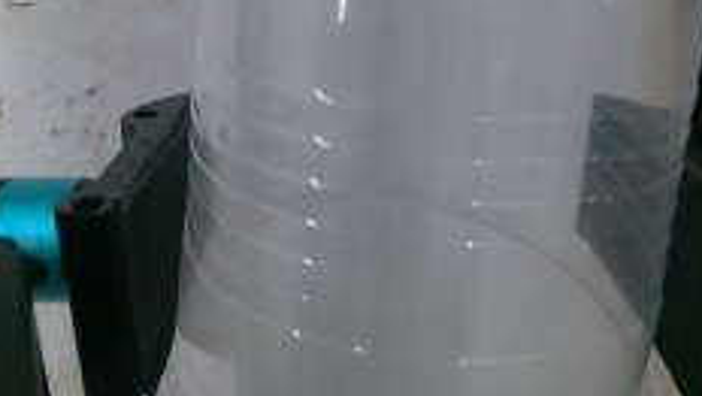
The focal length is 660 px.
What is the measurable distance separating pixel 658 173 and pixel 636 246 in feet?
0.03

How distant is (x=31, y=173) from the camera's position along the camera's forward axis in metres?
0.17

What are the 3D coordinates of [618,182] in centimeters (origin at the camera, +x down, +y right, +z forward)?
(-0.2, 3.6, 8.8)

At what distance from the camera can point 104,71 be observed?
6.48 inches

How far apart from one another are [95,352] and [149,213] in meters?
0.02

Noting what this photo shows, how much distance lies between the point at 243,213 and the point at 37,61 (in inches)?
3.98

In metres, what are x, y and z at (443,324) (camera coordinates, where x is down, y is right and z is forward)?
(0.017, 0.012, 0.091)

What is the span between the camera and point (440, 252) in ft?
0.29

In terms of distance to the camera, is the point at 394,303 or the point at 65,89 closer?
the point at 394,303

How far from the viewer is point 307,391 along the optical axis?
0.10 m

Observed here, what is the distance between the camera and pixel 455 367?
0.300 ft

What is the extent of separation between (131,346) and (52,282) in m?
0.01

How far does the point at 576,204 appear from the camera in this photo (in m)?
0.09

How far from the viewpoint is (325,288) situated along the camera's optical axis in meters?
0.09

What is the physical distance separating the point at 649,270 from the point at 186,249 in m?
0.07

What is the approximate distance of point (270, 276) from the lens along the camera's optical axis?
9.4cm

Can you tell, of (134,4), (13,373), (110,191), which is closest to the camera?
(13,373)

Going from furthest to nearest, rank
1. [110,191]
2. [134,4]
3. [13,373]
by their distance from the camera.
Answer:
[134,4], [110,191], [13,373]

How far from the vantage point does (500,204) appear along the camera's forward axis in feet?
0.29

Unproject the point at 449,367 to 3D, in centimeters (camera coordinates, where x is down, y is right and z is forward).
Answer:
(2.3, 1.3, 9.2)

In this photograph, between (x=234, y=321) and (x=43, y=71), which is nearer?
(x=234, y=321)
